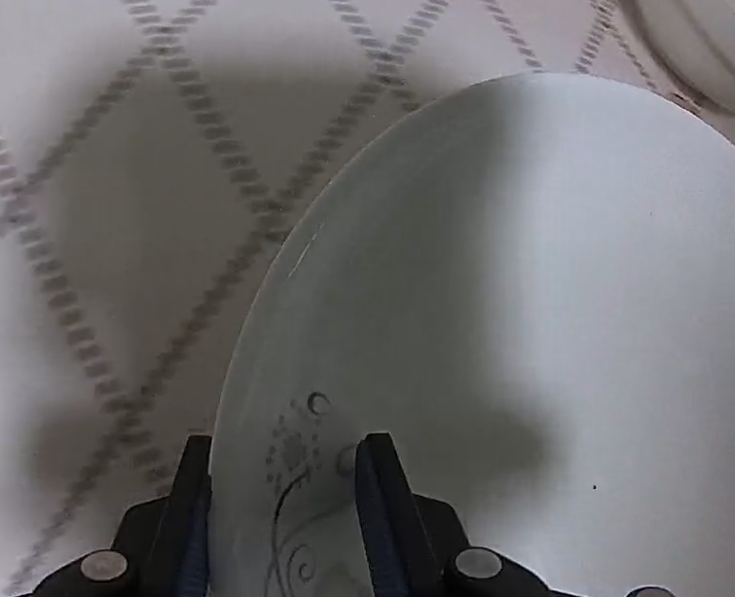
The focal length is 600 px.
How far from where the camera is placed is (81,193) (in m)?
0.16

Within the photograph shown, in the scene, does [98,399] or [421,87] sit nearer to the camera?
[98,399]

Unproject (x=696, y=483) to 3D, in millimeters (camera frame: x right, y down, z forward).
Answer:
(98, 53, 151)

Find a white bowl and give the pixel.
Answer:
(729, 4)

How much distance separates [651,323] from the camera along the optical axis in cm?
15.4

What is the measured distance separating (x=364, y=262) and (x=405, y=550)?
58 mm

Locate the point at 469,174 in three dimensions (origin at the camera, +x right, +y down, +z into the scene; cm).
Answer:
(2.3, -2.7, 13.0)

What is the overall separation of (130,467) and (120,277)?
0.06 m

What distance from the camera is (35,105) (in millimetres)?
161

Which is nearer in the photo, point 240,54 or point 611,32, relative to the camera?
point 240,54

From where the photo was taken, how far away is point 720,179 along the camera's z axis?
0.14m

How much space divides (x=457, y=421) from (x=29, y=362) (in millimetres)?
116

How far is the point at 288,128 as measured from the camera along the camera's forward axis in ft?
0.62

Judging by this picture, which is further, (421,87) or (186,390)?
(421,87)

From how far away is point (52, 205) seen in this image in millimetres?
158

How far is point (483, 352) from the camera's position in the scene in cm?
14.3

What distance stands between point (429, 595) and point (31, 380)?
0.13 m

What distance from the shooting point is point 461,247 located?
0.444 ft
